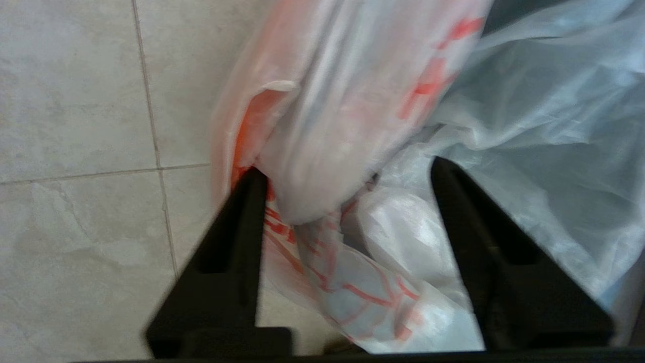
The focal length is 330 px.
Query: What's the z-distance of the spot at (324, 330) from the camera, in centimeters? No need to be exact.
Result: The spot at (324, 330) is at a depth of 49 centimeters.
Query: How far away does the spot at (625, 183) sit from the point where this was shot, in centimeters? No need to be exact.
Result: The camera sees the spot at (625, 183) at a depth of 21 centimeters.
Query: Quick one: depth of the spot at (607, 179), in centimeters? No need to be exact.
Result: Along the camera's viewing axis, the spot at (607, 179) is 21 centimeters out.
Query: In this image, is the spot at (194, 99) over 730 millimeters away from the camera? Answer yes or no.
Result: no
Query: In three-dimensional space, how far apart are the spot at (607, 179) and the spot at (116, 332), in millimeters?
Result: The 3D distance between the spot at (607, 179) and the spot at (116, 332) comes to 483 millimeters.
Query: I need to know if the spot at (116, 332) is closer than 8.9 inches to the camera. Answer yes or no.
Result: no
